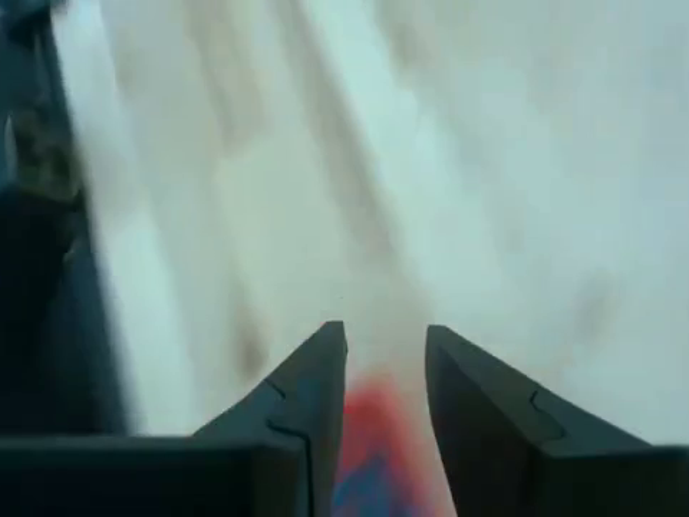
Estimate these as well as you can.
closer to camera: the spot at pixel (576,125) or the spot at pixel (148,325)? The spot at pixel (576,125)
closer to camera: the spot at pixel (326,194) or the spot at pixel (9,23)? The spot at pixel (326,194)
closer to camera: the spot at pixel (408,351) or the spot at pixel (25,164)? The spot at pixel (408,351)
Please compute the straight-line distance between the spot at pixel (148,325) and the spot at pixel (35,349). About 9.7 cm
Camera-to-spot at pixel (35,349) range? About 31.3 cm
